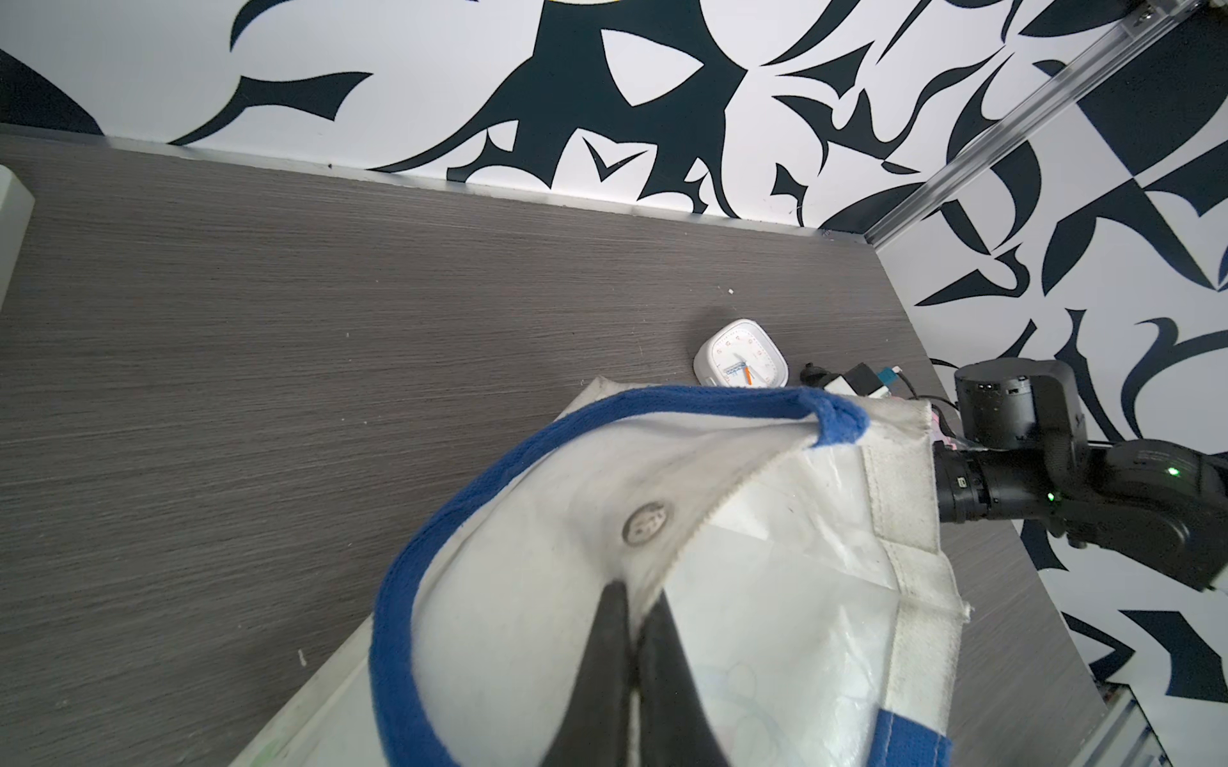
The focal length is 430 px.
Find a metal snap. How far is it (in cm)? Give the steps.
Position in the image: (645, 520)
Opposite edges: (625, 542), (664, 504)
Span in the image = √((664 − 625)² + (542 − 504)²) = 54 px
Actual span ≈ 1.3 cm
Distance from the camera = focal length × actual span / span in the image = 430 × 1.3 / 54 = 10.4 cm
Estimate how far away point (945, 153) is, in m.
0.695
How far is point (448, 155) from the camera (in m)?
0.461
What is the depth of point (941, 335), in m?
0.769
